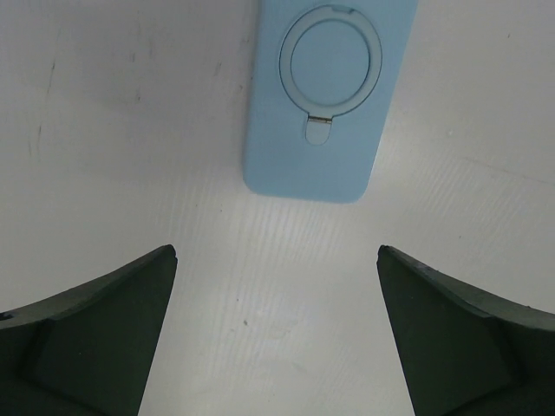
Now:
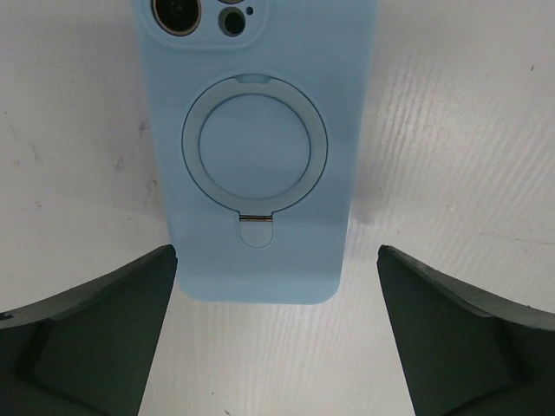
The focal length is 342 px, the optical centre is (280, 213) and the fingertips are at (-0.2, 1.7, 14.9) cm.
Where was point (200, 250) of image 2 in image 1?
[271, 144]
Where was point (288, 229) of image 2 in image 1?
[340, 132]
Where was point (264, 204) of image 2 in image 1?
[327, 109]
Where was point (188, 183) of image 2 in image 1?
[277, 84]
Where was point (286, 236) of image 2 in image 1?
[338, 138]
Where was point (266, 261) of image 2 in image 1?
[319, 158]
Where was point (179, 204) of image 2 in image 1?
[266, 100]
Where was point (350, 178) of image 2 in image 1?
[390, 99]
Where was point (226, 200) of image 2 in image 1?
[301, 102]
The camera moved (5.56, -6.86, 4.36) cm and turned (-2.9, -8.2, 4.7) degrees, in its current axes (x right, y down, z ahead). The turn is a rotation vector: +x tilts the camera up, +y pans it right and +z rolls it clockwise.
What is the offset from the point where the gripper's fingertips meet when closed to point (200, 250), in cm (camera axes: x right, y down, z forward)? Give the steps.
Match in image 1: (271, 144)
Lens distortion: small
Corrected for the turn = (271, 144) rotated by (2.9, 8.2, -4.7) degrees = (314, 124)
Disparity in y = 124 − 250 = -126 px
Pixels from centre = 124 − 213 = -89 px
Depth = (focal length × move down − pixels from centre × move ahead) ÷ disparity = (342 × (-6.86) − (-89) × 4.36) ÷ (-126) = (-2346.12 − (-388.04)) ÷ (-126) = -1958.08 ÷ (-126) = 15.5 cm
Right of the camera = (x − centre x) × depth ÷ focal length = (200 − 280) × 15.5 ÷ 342 = -3.6 cm
Down from the camera = (y − centre y) × depth ÷ focal length = (250 − 213) × 15.5 ÷ 342 = 1.7 cm
Offset = (right, down, depth) − fingertips = (-3.6, 1.7, 15.5) − (-0.2, 1.7, 14.9) = (-3.4, 0.0, 0.6) cm
Would the fingertips close on that exact spot? maybe
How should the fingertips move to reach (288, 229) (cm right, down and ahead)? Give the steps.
Match in image 1: (340, 132)
Lens distortion: small
Corrected for the turn = (340, 132) rotated by (2.9, 8.2, -4.7) degrees = (385, 103)
Disparity in y = 103 − 229 = -126 px
Pixels from centre = 103 − 213 = -110 px
Depth = (focal length × move down − pixels from centre × move ahead) ÷ disparity = (342 × (-6.86) − (-110) × 4.36) ÷ (-126) = (-2346.12 − (-479.6)) ÷ (-126) = -1866.52 ÷ (-126) = 14.8 cm
Right of the camera = (x − centre x) × depth ÷ focal length = (288 − 280) × 14.8 ÷ 342 = 0.3 cm
Down from the camera = (y − centre y) × depth ÷ focal length = (229 − 213) × 14.8 ÷ 342 = 0.7 cm
Offset = (right, down, depth) − fingertips = (0.3, 0.7, 14.8) − (-0.2, 1.7, 14.9) = (0.5, -1.0, -0.1) cm
Would the fingertips close on that exact spot? maybe
